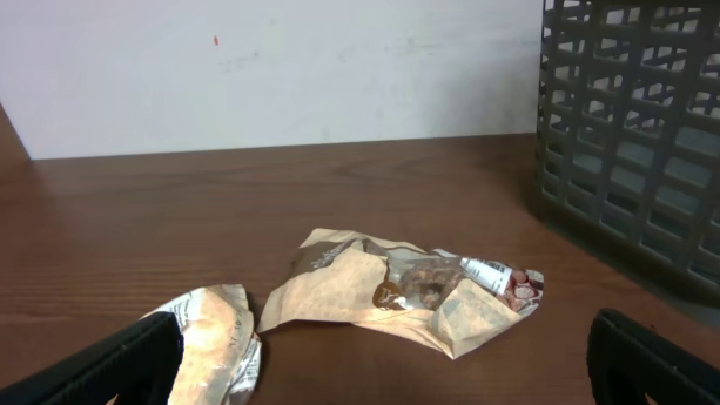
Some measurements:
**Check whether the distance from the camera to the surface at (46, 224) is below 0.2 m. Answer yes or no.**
no

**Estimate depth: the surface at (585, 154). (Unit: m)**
0.323 m from the camera.

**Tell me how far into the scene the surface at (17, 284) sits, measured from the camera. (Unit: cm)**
Around 37.1 cm.

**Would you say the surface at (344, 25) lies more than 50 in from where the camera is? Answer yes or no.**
no

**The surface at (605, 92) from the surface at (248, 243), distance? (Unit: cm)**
Estimated: 35.2 cm.

